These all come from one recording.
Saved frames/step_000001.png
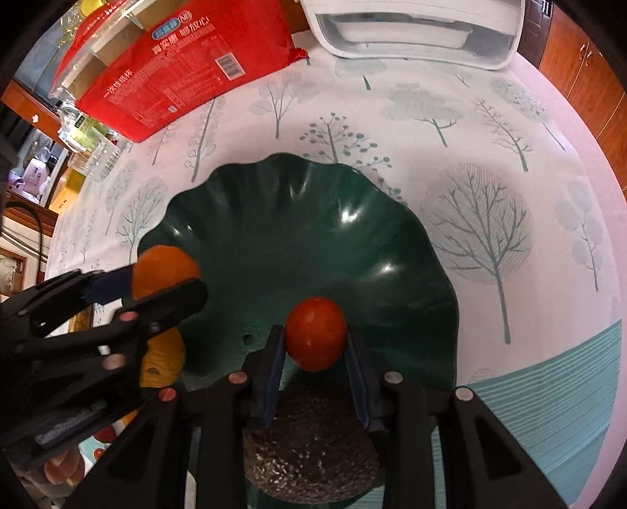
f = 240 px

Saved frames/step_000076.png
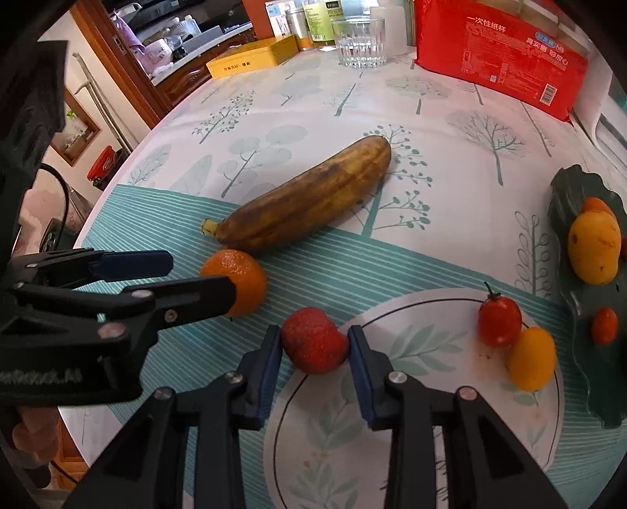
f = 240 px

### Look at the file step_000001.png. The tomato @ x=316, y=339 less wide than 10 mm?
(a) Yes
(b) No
b

